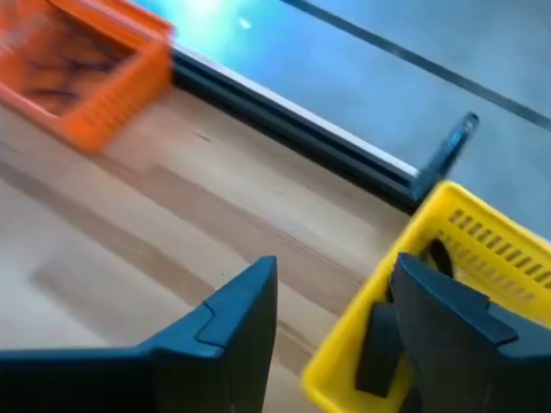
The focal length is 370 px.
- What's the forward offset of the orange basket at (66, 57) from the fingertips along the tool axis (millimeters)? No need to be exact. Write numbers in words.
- two hundred forty-one millimetres
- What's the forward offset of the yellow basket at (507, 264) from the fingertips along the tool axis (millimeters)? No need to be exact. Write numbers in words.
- one hundred seventeen millimetres
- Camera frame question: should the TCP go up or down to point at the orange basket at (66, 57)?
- up
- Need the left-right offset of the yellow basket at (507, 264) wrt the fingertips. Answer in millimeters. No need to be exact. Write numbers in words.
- right one hundred twenty-one millimetres
